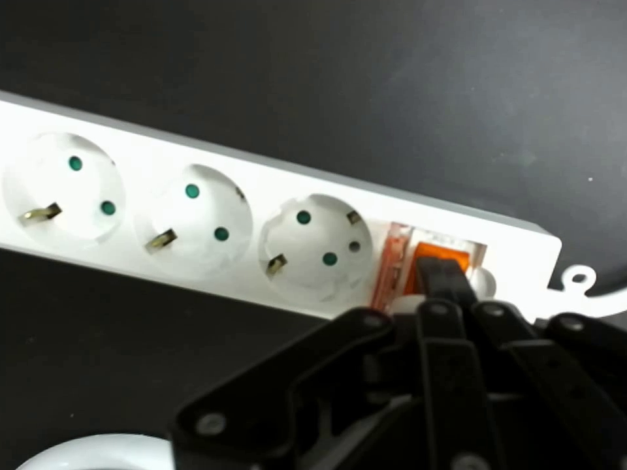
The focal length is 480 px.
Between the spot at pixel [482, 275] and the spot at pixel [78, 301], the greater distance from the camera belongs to the spot at pixel [78, 301].
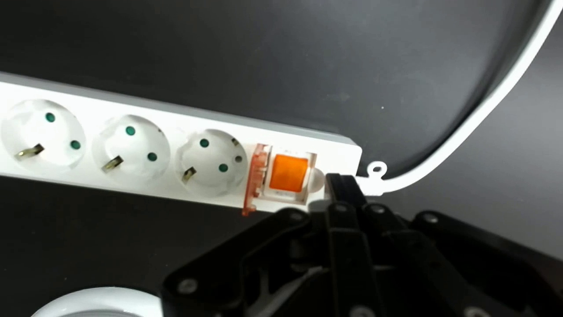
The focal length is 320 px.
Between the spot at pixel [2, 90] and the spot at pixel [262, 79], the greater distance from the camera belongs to the spot at pixel [262, 79].
